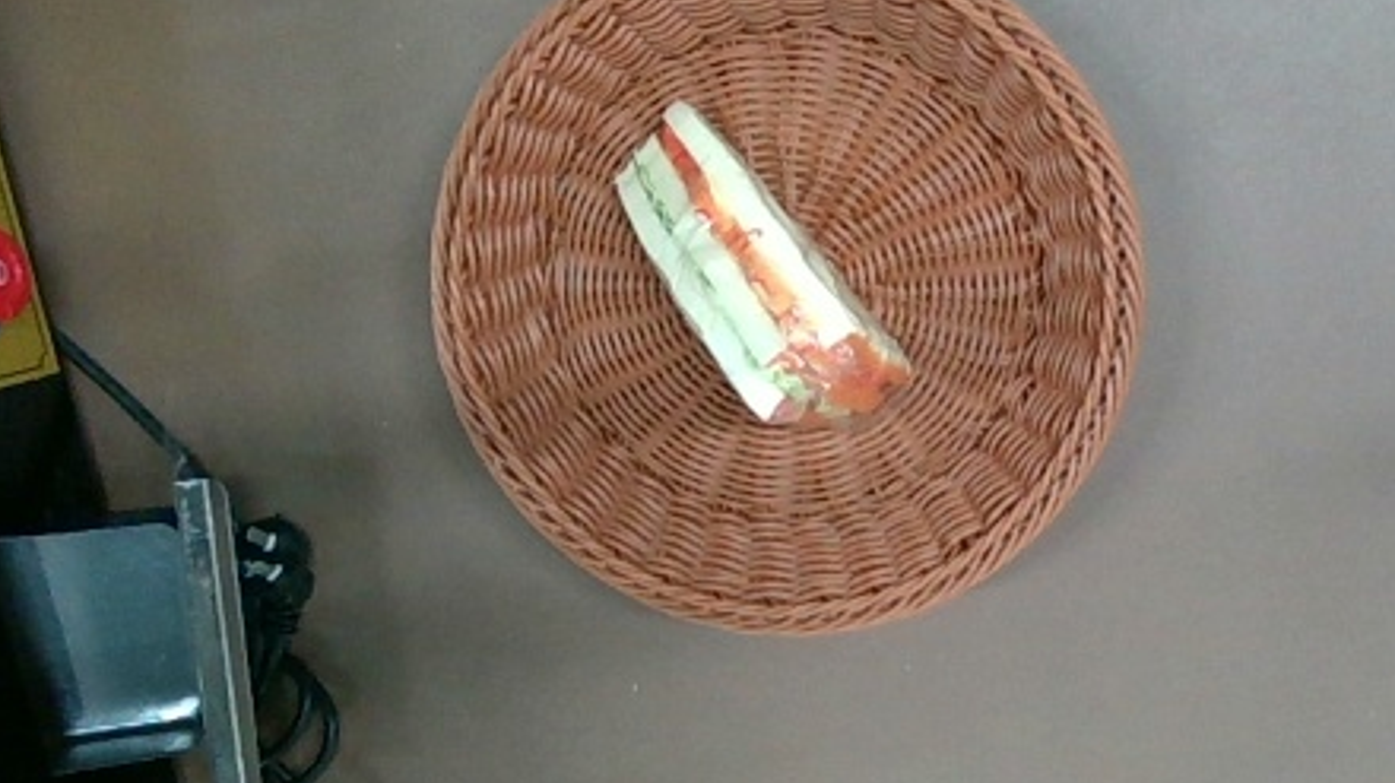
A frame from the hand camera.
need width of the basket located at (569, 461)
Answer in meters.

0.292 m

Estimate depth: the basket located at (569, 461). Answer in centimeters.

54.6 cm.

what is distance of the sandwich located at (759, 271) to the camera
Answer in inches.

It's about 17.9 in away.

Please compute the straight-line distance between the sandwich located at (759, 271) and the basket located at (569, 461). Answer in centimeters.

It comes to 14.9 cm.

